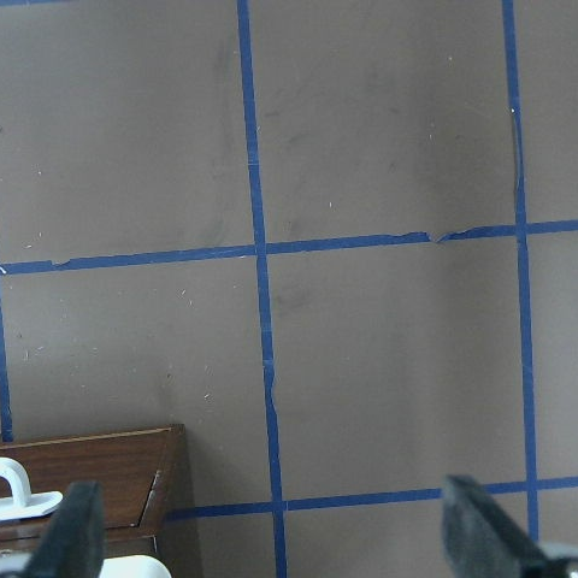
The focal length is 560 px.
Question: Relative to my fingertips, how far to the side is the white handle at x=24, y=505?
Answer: That's 6.0 in left.

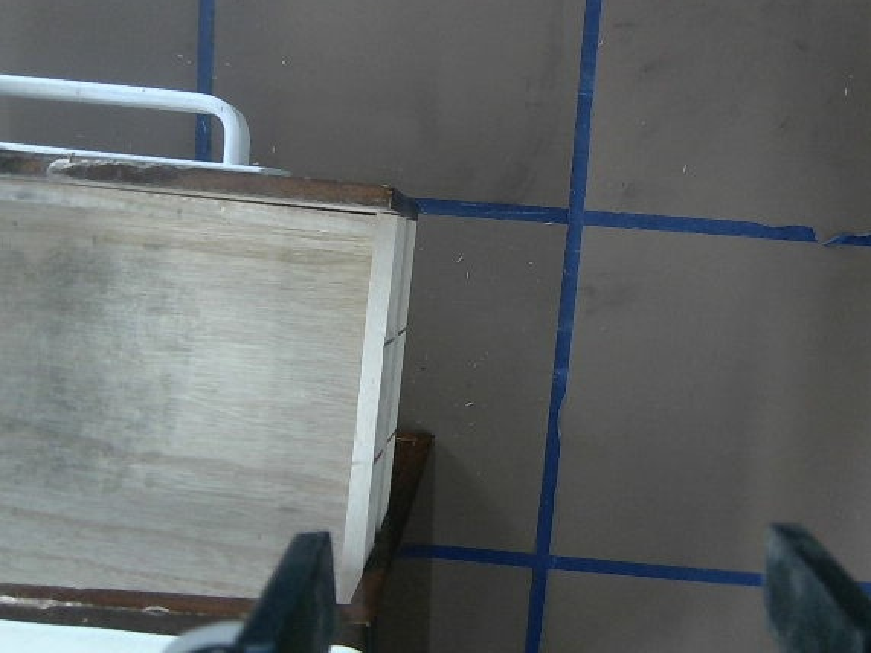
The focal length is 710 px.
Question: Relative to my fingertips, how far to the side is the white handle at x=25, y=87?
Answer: That's 9.0 in left.

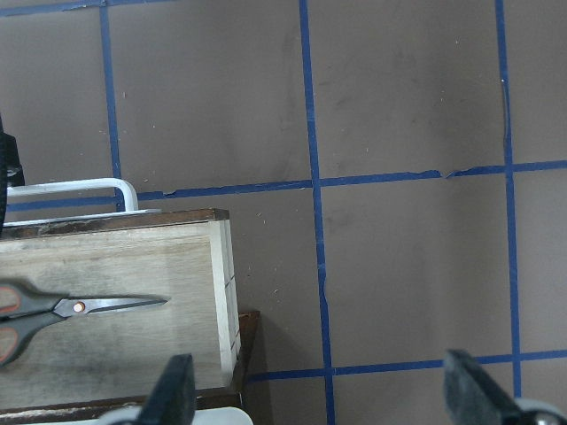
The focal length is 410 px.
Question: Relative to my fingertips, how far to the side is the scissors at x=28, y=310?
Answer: That's 9.3 in left.

